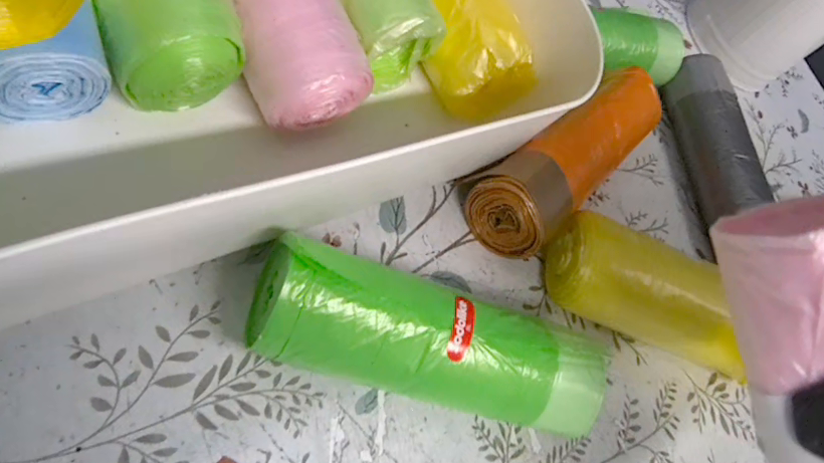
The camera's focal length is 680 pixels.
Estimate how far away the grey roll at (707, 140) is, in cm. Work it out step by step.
True size ≈ 4.8 cm
Edge pixels: (676, 153), (747, 126)
Size in the image = sqrt((747 - 676)^2 + (153 - 126)^2) = 76 px
Depth = focal length * true size / size in the image = 680 * 4.8 / 76 = 42.9 cm
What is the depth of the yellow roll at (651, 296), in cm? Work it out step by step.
True size ≈ 4.7 cm
Edge pixels: (633, 339), (672, 248)
Size in the image = sqrt((672 - 633)^2 + (339 - 248)^2) = 99 px
Depth = focal length * true size / size in the image = 680 * 4.7 / 99 = 32.3 cm
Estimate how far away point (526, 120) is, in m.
0.281
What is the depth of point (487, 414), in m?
0.274
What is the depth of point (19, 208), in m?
0.237
